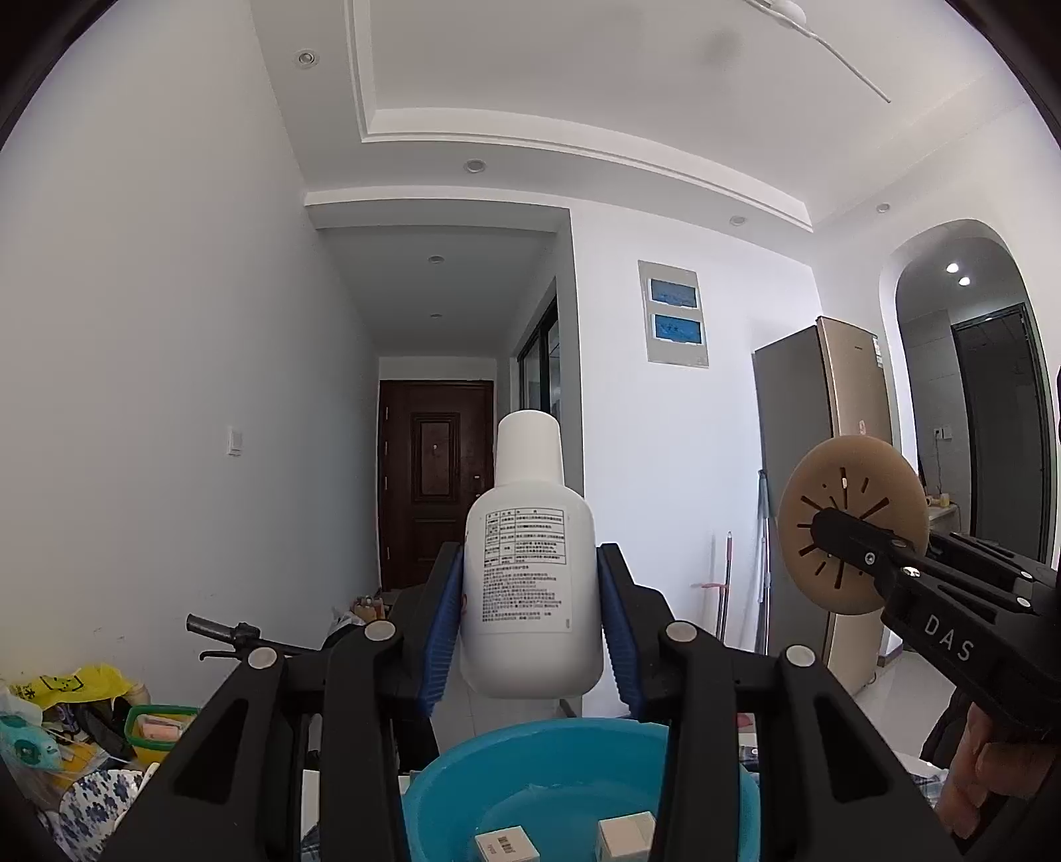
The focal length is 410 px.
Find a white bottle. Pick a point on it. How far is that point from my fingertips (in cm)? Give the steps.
Where the fingertips would meet: at (528, 553), depth ≈ 13.1 cm
White bottle: at (532, 603), depth ≈ 9.3 cm
Ahead = object depth - fingertip depth = 9.3 - 13.1 = -3.8 cm
Right of the fingertips ≈ 0.1 cm
Down from the fingertips ≈ 0.2 cm
Straight-line distance = √(ahead² + right² + down²) = √((-3.8)² + 0.1² + 0.2²) = 3.8 cm
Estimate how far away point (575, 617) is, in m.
0.09
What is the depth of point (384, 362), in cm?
437.6
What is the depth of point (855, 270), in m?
1.72
